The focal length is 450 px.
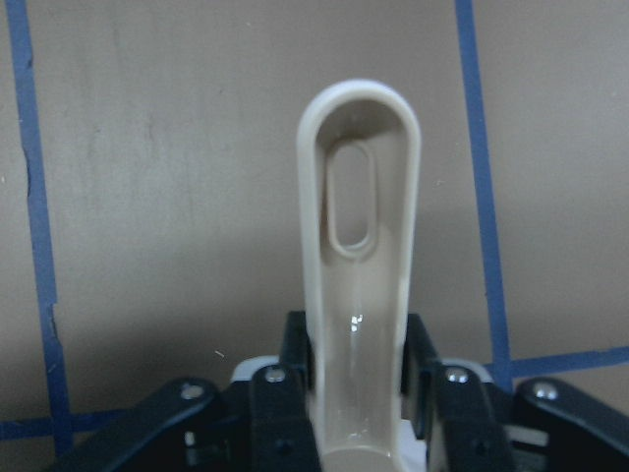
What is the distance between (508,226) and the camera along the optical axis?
0.254 m

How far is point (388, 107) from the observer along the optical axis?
14.0cm

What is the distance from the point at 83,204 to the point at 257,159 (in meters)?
0.096

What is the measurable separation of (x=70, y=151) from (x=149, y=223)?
0.057m

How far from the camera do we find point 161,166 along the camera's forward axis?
0.804ft

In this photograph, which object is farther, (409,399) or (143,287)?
(143,287)

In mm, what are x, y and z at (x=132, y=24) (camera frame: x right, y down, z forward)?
(-102, -115, 248)

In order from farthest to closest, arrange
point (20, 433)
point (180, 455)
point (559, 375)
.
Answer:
point (559, 375)
point (20, 433)
point (180, 455)

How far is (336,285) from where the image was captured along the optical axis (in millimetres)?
159

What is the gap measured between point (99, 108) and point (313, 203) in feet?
0.549

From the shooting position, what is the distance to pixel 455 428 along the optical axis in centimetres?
8.6

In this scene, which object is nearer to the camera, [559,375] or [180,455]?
[180,455]

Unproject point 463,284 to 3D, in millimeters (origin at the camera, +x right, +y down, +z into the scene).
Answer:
(80, 28, 252)

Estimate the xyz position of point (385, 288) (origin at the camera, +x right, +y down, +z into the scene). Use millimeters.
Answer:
(23, 18, 155)

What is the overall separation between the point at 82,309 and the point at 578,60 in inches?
12.15

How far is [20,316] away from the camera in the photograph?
239 millimetres

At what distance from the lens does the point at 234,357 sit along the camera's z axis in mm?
245

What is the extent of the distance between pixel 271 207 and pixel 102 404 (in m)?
0.137

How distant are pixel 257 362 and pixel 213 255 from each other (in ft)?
0.439

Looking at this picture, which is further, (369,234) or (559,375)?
(559,375)

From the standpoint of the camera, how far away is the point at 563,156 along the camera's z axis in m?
0.257

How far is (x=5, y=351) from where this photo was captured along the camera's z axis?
236 millimetres

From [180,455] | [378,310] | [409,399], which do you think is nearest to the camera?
[180,455]
